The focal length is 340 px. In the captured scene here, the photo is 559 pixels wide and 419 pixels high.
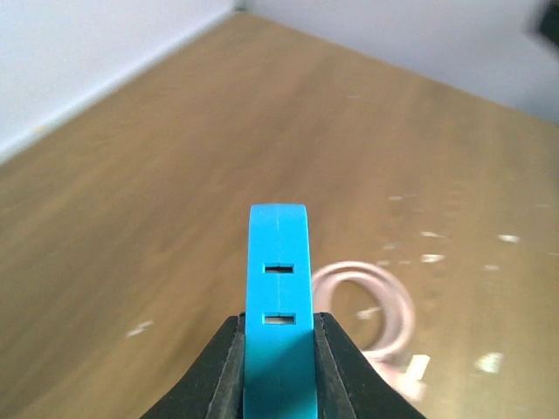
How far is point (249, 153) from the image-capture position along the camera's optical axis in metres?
0.461

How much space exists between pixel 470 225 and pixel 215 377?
0.454m

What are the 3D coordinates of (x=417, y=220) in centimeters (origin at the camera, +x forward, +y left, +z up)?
(42.8, -17.5, -0.9)

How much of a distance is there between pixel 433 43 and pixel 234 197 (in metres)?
0.528

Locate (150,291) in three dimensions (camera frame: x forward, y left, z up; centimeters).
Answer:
(32.6, 12.2, -7.5)

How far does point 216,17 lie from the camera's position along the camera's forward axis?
691mm

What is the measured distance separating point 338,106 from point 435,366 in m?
0.399

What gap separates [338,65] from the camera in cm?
64.0

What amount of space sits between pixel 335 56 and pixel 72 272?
579mm

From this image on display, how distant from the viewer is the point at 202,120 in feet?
1.604

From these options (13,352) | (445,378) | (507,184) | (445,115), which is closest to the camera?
(13,352)

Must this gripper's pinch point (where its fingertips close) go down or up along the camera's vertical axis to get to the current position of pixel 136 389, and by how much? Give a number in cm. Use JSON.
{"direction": "down", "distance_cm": 10.9}

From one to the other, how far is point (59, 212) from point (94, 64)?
243 millimetres

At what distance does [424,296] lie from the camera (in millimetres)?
363

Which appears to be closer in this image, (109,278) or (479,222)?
(109,278)

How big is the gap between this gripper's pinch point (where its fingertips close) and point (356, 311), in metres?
0.267

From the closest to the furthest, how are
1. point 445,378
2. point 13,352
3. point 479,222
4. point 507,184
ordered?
point 13,352
point 445,378
point 479,222
point 507,184

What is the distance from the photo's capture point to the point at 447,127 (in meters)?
0.563

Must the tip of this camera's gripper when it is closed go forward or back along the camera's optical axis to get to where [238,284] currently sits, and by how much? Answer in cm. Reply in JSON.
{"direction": "forward", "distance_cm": 24.9}

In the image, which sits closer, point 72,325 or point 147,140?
point 72,325

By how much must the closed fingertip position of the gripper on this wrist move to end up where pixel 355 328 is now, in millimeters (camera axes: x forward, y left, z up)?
(236, -74, -78)

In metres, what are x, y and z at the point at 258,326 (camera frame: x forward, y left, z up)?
(0.081, 0.005, -0.027)

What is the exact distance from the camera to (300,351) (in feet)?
0.257

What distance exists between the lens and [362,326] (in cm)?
33.4

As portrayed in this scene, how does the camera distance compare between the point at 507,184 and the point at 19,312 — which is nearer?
the point at 19,312

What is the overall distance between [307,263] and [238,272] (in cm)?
27.1

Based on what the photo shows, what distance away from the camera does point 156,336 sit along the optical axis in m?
0.302
